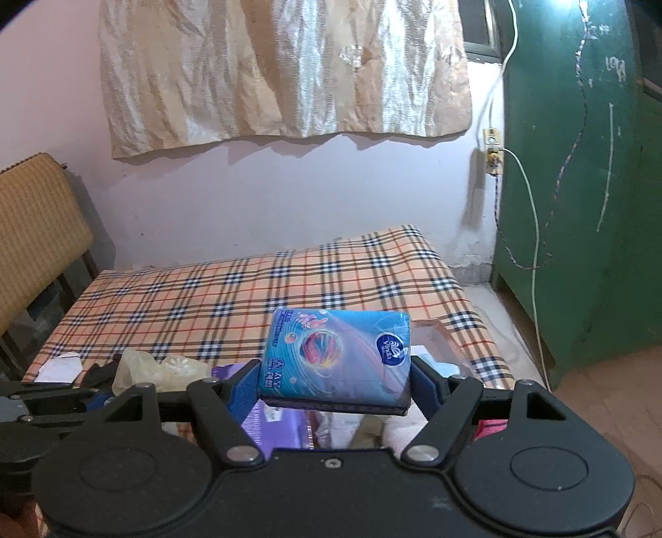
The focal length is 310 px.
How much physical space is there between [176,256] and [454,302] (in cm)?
108.0

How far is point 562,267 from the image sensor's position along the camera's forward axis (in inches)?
26.49

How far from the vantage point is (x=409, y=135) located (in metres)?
0.905

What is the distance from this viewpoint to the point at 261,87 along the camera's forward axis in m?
0.791

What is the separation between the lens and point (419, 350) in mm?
402

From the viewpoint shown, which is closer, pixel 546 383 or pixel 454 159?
pixel 546 383

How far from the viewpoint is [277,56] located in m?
0.716

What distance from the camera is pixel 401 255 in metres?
0.605

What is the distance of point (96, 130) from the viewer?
2.653 ft

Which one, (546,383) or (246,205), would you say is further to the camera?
(246,205)

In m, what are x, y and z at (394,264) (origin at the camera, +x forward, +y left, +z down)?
(0.582, -0.119, -0.050)

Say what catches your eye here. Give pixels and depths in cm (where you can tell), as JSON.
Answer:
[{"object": "hanging cable", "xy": [537, 241]}, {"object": "woven chair", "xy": [37, 232]}, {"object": "green door", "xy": [579, 206], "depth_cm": 56.1}, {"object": "glove", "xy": [152, 368], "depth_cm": 15.6}, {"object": "blue tissue pack", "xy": [336, 358], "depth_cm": 12.7}]

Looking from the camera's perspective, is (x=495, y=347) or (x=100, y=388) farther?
(x=495, y=347)

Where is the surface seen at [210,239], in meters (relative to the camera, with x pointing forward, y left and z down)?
(1.107, 0.464, -0.195)

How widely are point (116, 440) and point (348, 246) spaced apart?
0.631 metres

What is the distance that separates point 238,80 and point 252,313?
0.762 metres

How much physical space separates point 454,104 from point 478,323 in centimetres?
79.0

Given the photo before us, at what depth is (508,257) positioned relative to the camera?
1003 millimetres
